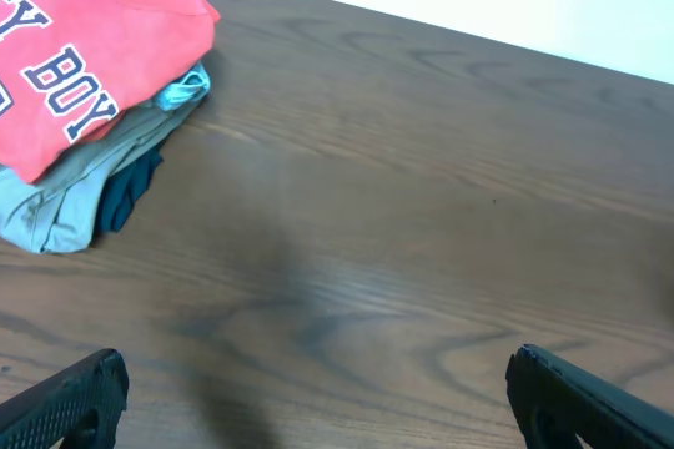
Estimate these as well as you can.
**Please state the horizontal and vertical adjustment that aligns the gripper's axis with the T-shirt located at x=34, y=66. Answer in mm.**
left by 208 mm, then up by 47 mm

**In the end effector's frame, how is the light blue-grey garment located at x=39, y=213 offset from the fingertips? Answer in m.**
left by 0.225 m, then down by 0.062 m, then forward by 0.221 m

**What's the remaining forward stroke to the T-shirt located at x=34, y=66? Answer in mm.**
about 242 mm

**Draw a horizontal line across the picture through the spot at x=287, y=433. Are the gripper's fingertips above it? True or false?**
true

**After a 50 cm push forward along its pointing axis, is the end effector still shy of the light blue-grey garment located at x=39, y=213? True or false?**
false

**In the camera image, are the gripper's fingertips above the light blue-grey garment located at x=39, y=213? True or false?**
false

